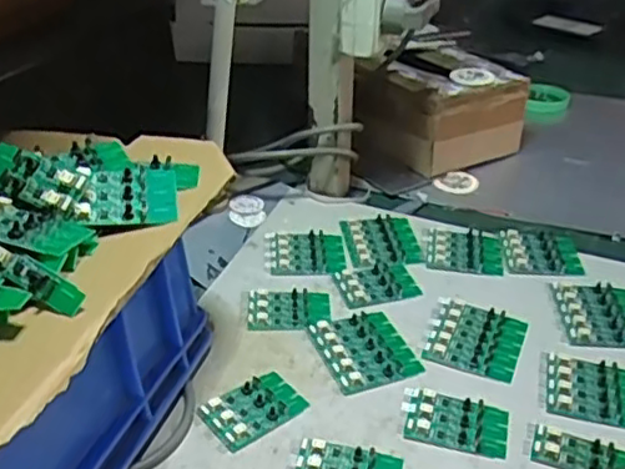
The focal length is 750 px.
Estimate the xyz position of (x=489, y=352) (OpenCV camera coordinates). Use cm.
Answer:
(12.6, 8.4, 53.6)

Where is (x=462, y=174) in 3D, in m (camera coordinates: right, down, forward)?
(0.151, -0.061, 0.765)

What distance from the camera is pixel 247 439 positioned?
0.465 metres

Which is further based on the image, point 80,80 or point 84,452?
point 80,80

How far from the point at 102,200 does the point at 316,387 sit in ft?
0.640

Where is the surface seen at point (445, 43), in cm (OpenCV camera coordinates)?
(15.0, -21.6, 85.1)

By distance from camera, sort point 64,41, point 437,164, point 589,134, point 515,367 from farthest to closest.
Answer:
point 64,41, point 589,134, point 437,164, point 515,367

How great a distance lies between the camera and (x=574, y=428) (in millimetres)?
478

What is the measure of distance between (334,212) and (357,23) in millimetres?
170

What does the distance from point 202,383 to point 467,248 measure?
26.2cm

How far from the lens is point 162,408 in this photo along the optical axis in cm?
47.5

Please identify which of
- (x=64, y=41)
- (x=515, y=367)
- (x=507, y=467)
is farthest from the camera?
(x=64, y=41)

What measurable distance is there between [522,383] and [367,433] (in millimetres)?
117

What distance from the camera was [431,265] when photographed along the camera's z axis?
2.041 feet

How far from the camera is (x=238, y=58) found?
107.3 cm

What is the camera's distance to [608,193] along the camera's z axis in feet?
2.640

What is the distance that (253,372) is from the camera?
52.3 centimetres

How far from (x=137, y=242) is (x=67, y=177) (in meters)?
0.054

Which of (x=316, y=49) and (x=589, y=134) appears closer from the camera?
(x=316, y=49)

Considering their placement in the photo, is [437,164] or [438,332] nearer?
[438,332]

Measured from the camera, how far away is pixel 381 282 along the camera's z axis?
60.0 centimetres

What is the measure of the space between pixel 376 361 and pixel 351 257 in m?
0.121

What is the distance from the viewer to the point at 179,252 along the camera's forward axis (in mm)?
496
